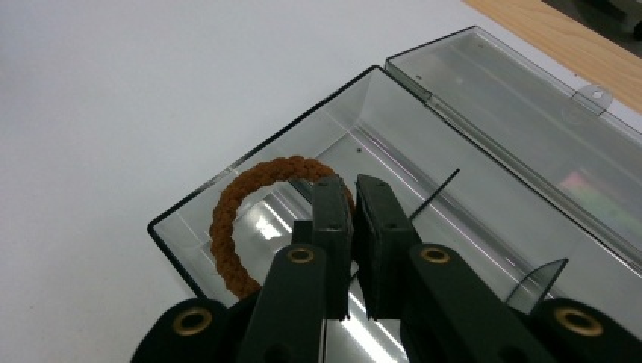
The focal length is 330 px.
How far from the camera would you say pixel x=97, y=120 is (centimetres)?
18.4

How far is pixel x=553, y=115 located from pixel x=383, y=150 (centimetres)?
11.9

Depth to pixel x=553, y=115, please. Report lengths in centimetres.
20.9

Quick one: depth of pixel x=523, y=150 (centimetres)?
19.5

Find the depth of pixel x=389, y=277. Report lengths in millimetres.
76

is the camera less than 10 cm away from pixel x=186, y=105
No

